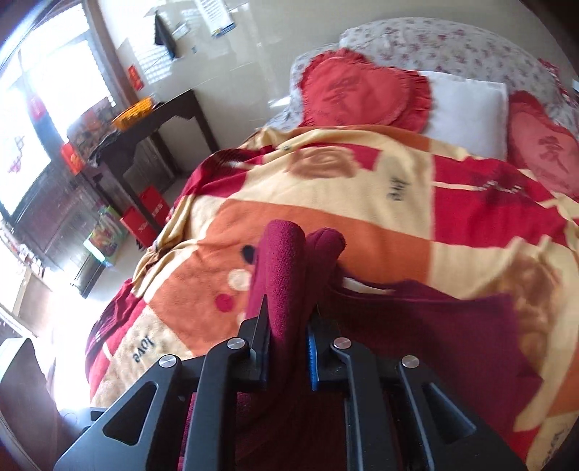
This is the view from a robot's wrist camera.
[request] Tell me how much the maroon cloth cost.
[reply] Can't tell from the photo.
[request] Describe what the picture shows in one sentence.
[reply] A gripper with dark fingers holds up a fold of maroon cloth above a bed with a red, orange and cream patterned cover, with cushions at the far end and a small dark table to the left.
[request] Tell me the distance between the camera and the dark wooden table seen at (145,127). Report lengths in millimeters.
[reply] 1052
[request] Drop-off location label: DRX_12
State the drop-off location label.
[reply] DRX_12
